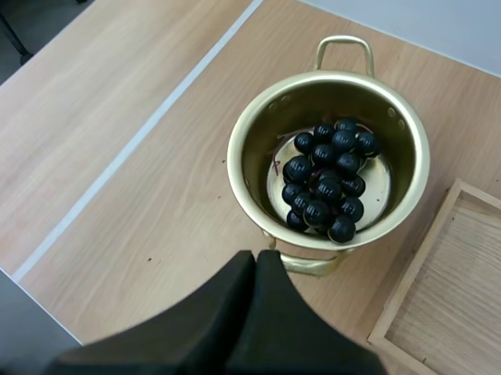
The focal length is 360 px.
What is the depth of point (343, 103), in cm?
34.9
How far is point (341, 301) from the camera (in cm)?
31.0
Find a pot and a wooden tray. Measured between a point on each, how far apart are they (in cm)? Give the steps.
Pot: at (292, 105), depth ~ 34.5 cm
Wooden tray: at (489, 305), depth ~ 28.9 cm
Offset in the image plane ~ 23.7 cm
Depth offset = 34.5 - 28.9 = 5.6 cm
Total distance = sqrt(offset in the image plane**2 + depth offset**2) = sqrt(23.7**2 + 5.6**2) = 24.4 cm
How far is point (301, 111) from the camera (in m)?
0.36
